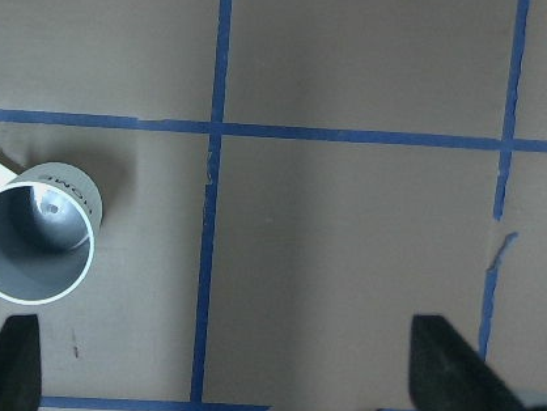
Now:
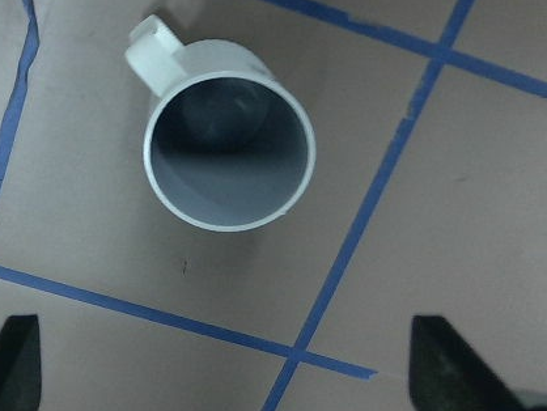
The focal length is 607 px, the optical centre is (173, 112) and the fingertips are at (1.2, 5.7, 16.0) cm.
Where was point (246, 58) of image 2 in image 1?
[48, 171]
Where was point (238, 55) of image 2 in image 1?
[43, 171]
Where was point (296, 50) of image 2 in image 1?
[107, 154]
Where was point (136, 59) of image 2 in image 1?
out of view
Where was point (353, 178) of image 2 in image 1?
[186, 241]
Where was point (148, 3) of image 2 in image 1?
out of view
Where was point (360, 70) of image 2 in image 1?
[160, 156]
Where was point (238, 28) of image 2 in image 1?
[59, 150]
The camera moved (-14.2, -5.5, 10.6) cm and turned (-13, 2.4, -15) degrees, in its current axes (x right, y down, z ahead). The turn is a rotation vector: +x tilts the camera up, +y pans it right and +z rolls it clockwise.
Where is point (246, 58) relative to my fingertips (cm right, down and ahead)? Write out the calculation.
In image 1: (48, 171)
Lens distortion: small
Without the rotation = (48, 171) rotated by (13, -2.4, 15) degrees = (27, -5)
Disparity in x = 27 - 246 = -219 px
Pixels from centre = 27 - 173 = -146 px
Depth = (focal length * move right - pixels from centre * move ahead) / disparity = (607 * (-14.2) - (-146) * 10.6) / (-219) = (-8619.4 - (-1547.6)) / (-219) = -7071.8 / (-219) = 32.3 cm
Right of the camera = (x - centre x) * depth / focal length = (246 - 173) * 32.3 / 607 = 3.9 cm
Down from the camera = (y - centre y) * depth / focal length = (58 - 112) * 32.3 / 607 = -2.9 cm
From the fingertips = (right, down, depth) - fingertips = (3.9, -2.9, 32.3) - (1.2, 5.7, 16.0) = (2.7, -8.6, 16.3) cm
Would the fingertips close on that exact spot? no
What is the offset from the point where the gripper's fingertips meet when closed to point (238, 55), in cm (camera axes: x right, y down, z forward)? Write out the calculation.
In image 1: (43, 171)
Lens distortion: small
Without the rotation = (43, 171) rotated by (13, -2.4, 15) degrees = (22, -6)
Disparity in x = 22 - 238 = -216 px
Pixels from centre = 22 - 173 = -151 px
Depth = (focal length * move right - pixels from centre * move ahead) / disparity = (607 * (-14.2) - (-151) * 10.6) / (-216) = (-8619.4 - (-1600.6)) / (-216) = -7018.8 / (-216) = 32.5 cm
Right of the camera = (x - centre x) * depth / focal length = (238 - 173) * 32.5 / 607 = 3.5 cm
Down from the camera = (y - centre y) * depth / focal length = (55 - 112) * 32.5 / 607 = -3.1 cm
From the fingertips = (right, down, depth) - fingertips = (3.5, -3.1, 32.5) - (1.2, 5.7, 16.0) = (2.3, -8.8, 16.5) cm
Would the fingertips close on that exact spot? no
